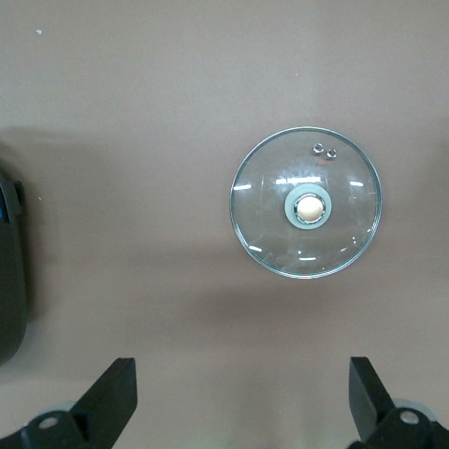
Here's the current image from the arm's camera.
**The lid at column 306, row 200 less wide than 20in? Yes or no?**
Yes.

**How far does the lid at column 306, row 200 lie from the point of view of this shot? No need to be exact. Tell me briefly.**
Its depth is about 21in.

